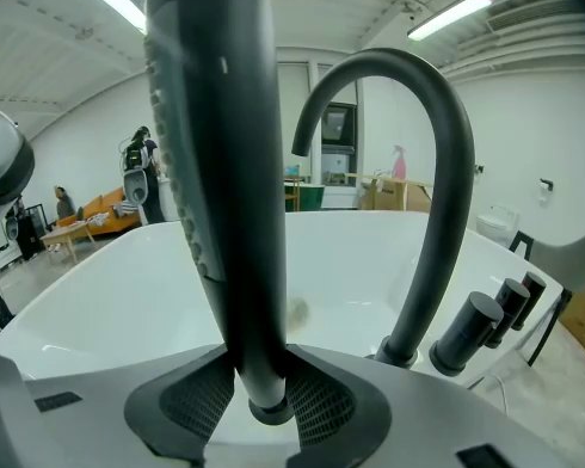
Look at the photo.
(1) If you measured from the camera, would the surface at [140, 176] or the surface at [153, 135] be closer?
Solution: The surface at [140, 176]
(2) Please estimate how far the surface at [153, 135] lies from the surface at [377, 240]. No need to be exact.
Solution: 3.4 m
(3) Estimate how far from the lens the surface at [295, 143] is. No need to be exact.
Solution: 0.2 m
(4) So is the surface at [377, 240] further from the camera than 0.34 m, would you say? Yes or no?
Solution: Yes
